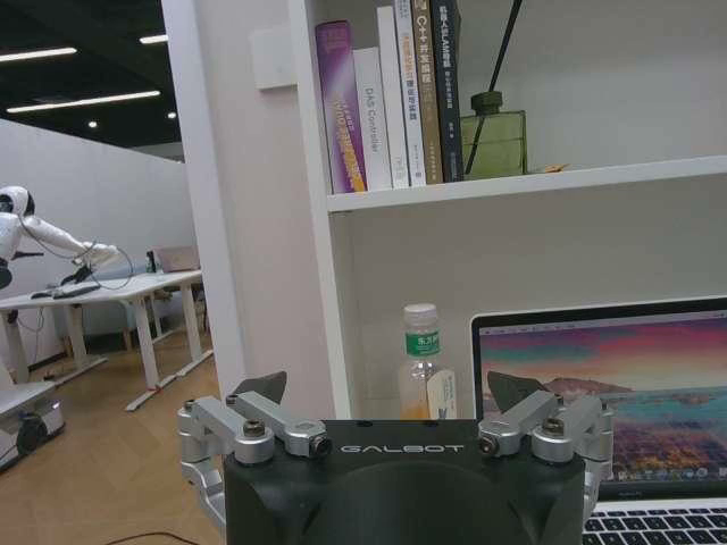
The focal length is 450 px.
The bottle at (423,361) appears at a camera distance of 1.8 feet.
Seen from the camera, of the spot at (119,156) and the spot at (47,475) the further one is the spot at (119,156).
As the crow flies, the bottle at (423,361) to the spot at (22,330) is 14.1 feet.
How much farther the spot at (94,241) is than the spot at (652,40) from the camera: 12.6 feet.
